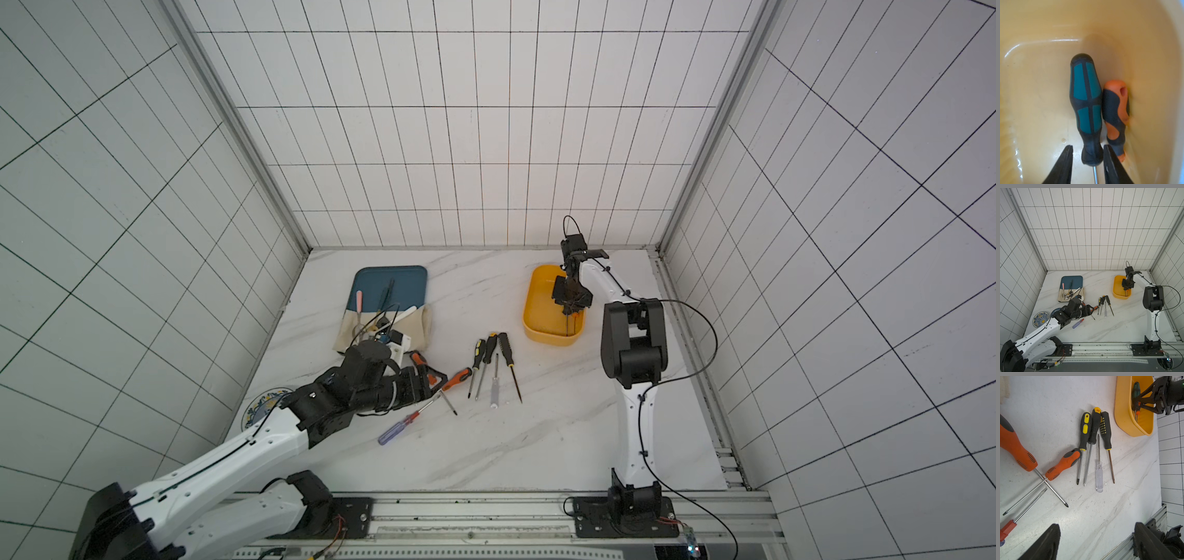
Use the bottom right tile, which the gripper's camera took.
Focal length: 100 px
The large orange screwdriver at (1000,434) has a depth from the camera of 5.1 inches.
To bring the tool in line with the large orange screwdriver at (1000,434), nudge it left.
